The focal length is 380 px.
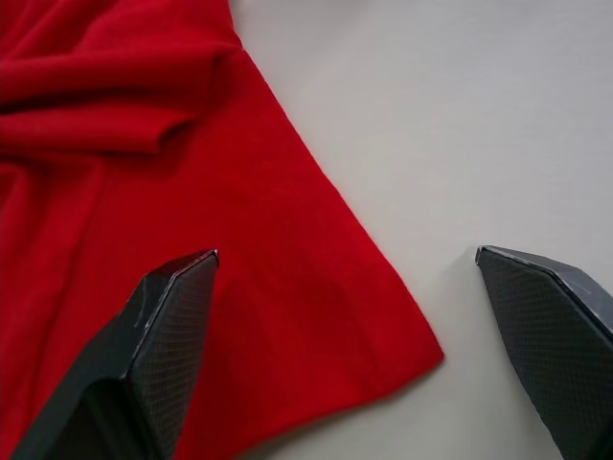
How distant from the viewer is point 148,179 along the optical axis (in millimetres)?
139

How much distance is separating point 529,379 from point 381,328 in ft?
0.11

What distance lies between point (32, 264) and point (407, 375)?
5.33 inches

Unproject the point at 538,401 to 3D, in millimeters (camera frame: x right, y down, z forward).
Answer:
(47, 35, 76)

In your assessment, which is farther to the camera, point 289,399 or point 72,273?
point 72,273

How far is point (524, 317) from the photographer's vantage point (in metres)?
0.08

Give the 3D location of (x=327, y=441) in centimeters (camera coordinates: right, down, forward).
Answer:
(0.5, 5.3, 9.3)

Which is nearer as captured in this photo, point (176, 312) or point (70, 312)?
point (176, 312)

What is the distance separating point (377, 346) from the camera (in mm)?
93

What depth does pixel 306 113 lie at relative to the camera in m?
0.13

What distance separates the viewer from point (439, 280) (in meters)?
0.10

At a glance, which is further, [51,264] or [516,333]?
[51,264]

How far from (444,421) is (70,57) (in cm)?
17.1

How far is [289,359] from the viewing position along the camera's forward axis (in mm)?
98

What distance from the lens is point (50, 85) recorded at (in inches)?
5.47

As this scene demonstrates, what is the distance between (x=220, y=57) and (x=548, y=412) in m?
0.14

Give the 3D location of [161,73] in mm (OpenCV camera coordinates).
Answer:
(-53, -57, 136)

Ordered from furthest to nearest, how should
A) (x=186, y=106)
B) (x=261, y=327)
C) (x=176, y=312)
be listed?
(x=186, y=106), (x=261, y=327), (x=176, y=312)

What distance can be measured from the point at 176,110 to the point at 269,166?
0.05 metres

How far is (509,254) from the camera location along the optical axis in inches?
3.34

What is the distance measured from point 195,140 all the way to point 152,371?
97mm

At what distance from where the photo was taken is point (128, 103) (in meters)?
0.14

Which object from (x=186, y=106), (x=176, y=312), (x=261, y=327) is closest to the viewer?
(x=176, y=312)
